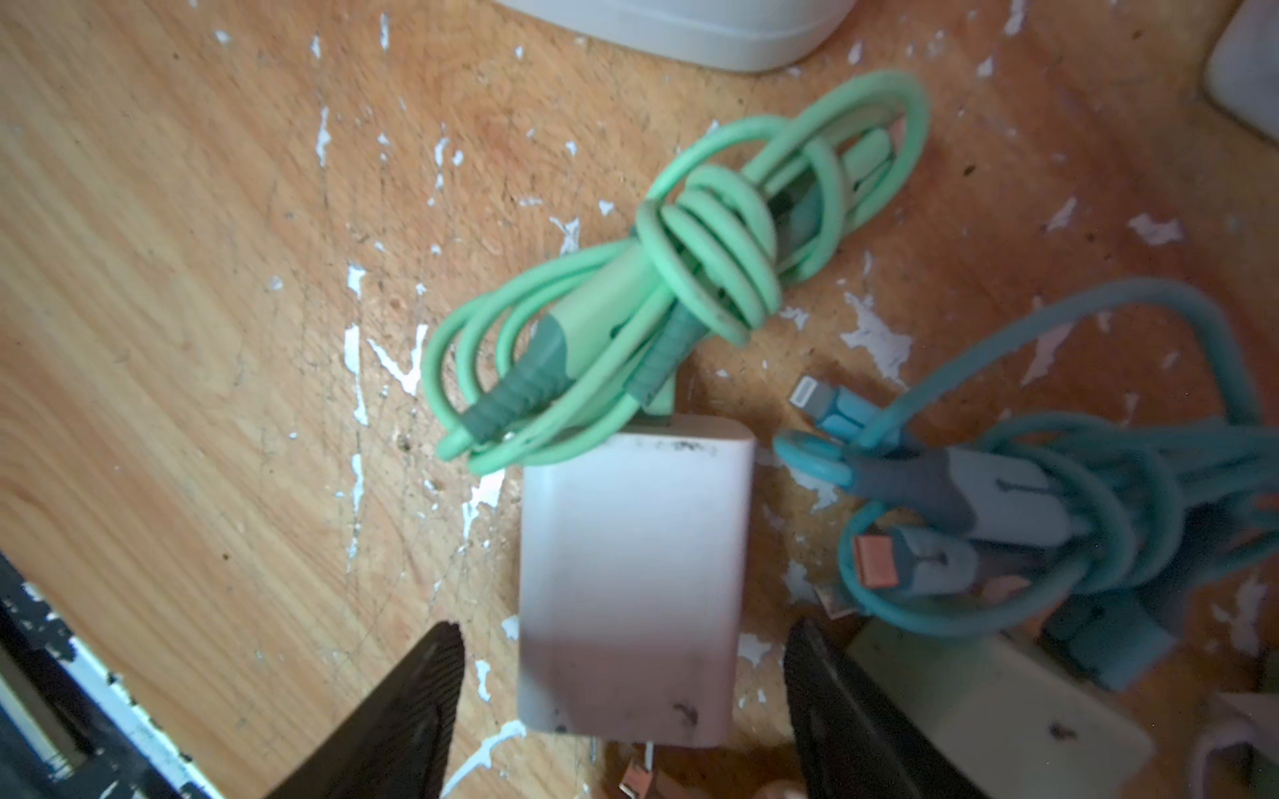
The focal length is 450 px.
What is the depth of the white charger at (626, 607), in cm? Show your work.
True size ≈ 6.1 cm
Endpoints: (616, 740), (642, 424)
Apparent size = sqrt((642 - 616)^2 + (740 - 424)^2) = 317 px
Depth = focal length * true size / apparent size = 450 * 6.1 / 317 = 8.7 cm
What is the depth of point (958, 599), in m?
0.084
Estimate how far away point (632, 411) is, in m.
0.076
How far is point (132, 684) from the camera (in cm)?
12.6
